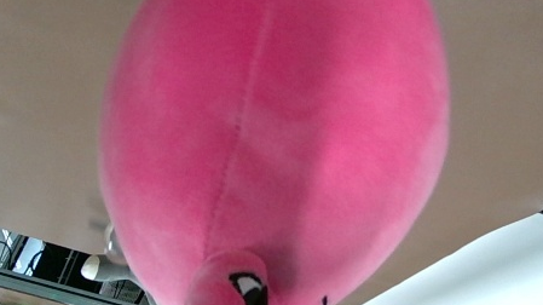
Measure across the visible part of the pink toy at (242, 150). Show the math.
Physical size: about 12.6 cm
Edge pixels: (122, 47), (377, 266)
Apparent size = sqrt((377 - 122)^2 + (266 - 47)^2) = 336 px
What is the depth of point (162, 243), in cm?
14.8
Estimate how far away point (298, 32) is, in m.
0.160
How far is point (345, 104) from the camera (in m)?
0.157
